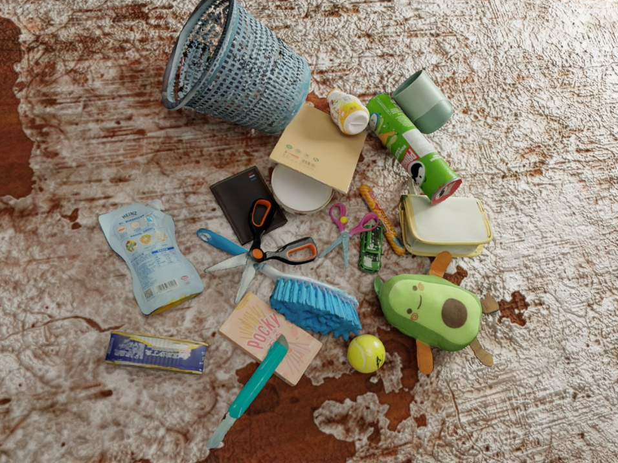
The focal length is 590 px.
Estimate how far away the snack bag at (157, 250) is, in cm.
98.5
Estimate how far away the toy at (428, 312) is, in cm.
105.6
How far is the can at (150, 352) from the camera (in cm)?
92.1
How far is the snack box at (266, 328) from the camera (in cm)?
99.6
